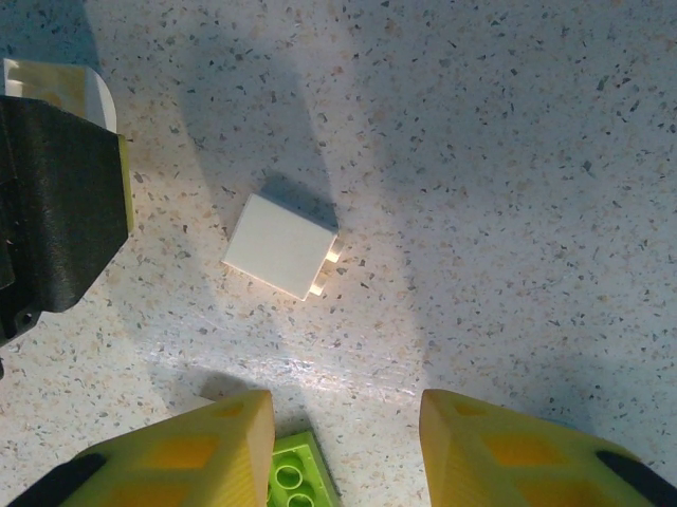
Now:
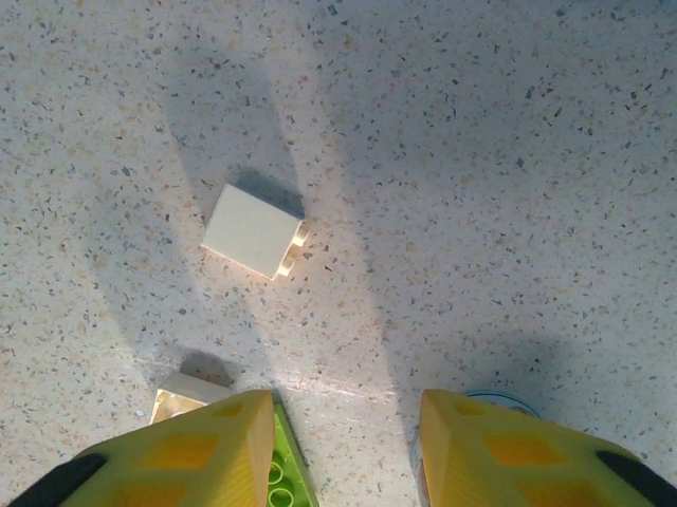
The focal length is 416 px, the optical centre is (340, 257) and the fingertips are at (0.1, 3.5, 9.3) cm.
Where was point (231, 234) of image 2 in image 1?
[256, 248]
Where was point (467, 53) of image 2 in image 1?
[529, 37]
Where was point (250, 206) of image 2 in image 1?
[277, 217]
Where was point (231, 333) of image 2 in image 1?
[256, 354]
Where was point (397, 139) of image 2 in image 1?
[444, 140]
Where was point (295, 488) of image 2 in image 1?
out of view
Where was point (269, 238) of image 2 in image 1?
[299, 252]
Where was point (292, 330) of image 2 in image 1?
[324, 351]
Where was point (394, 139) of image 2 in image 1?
[441, 140]
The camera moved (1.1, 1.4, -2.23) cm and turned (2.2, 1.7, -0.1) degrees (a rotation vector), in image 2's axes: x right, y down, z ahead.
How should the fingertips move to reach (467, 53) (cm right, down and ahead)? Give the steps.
Same point in image 1: (529, 37)
Lens distortion: small
With the camera's turn undone = (529, 37) rotated by (-2.2, -1.7, 0.1) degrees = (511, 60)
Shift in x = 511 - 467 = 44 px
Pixels from centre = 511 - 340 = 171 px
Depth = (focal length * move right - pixels from centre * move ahead) / shift = (416 * 1.1 - 171 * (-2.23)) / 44 = (457.6 - (-381.33)) / 44 = 838.93 / 44 = 19.1 cm
Right of the camera ~ 5.9 cm
Down from the camera ~ -9.5 cm
Offset = (right, down, depth) - fingertips = (5.9, -9.5, 19.1) - (0.1, 3.5, 9.3) = (5.8, -13.0, 9.8) cm
Would closing now pinch that exact spot? no
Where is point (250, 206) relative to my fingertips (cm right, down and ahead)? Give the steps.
Same point in image 1: (277, 217)
Lens distortion: small
With the camera's turn undone = (277, 217) rotated by (-2.2, -1.7, 0.1) degrees = (265, 233)
Shift in y = 233 - 206 = 27 px
Pixels from centre = 233 - 257 = -24 px
Depth = (focal length * move down - pixels from centre * move ahead) / shift = (416 * 1.4 - (-24) * (-2.23)) / 27 = (582.4 - 53.52) / 27 = 528.88 / 27 = 19.6 cm
Right of the camera = (x - centre x) * depth / focal length = (250 - 340) * 19.6 / 416 = -4.2 cm
Down from the camera = (y - centre y) * depth / focal length = (206 - 257) * 19.6 / 416 = -2.4 cm
Offset = (right, down, depth) - fingertips = (-4.2, -2.4, 19.6) - (0.1, 3.5, 9.3) = (-4.3, -5.9, 10.3) cm
Would closing now pinch that exact spot? no
